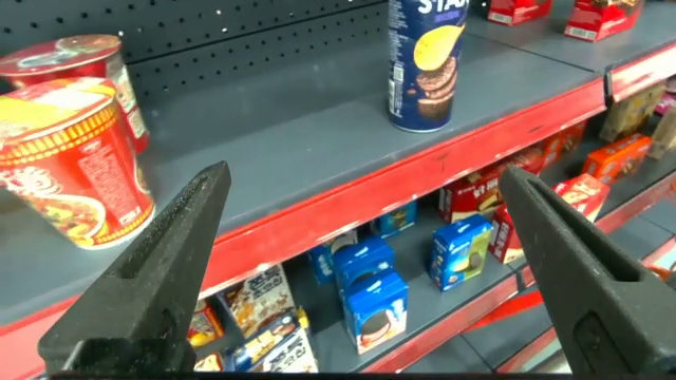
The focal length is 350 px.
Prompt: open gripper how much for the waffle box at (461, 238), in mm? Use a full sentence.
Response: Width-wise, the waffle box at (461, 238) comes in at 119 mm.

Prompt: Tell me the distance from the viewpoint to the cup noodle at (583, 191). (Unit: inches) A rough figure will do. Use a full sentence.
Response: From the viewpoint of this photo, the cup noodle at (583, 191) is 26 in away.

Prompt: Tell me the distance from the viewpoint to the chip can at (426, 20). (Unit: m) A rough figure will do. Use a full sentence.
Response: The camera is separated from the chip can at (426, 20) by 0.28 m.

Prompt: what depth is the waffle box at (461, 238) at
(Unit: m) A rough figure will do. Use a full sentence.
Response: The waffle box at (461, 238) sits 0.59 m from the camera.

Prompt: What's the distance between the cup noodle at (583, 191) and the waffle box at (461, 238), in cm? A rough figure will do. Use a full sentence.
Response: A straight line from the cup noodle at (583, 191) to the waffle box at (461, 238) would be 29 cm long.

